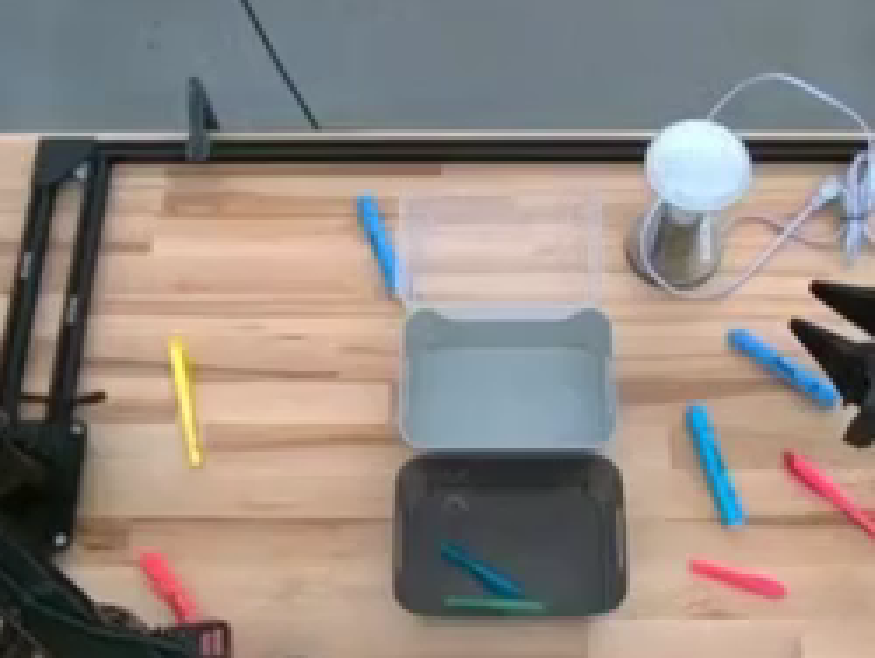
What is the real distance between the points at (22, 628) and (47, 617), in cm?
1.4
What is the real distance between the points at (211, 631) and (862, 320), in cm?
58.8
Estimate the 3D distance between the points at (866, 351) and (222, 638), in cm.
54.7
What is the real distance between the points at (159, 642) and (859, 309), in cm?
60.2
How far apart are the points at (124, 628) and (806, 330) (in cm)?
55.3
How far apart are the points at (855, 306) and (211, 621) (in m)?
0.58
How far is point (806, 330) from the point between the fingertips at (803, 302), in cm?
3.5
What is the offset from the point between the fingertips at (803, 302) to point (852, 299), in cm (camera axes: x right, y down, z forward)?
4.2, -0.3, 0.4
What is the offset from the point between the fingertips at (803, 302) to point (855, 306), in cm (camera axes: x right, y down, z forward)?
4.6, 0.3, 0.8
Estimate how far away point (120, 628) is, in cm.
67.4
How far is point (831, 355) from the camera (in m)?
0.89
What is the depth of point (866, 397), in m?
0.83
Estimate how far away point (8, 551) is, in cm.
64.9
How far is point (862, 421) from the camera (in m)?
0.84
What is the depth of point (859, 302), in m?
0.93
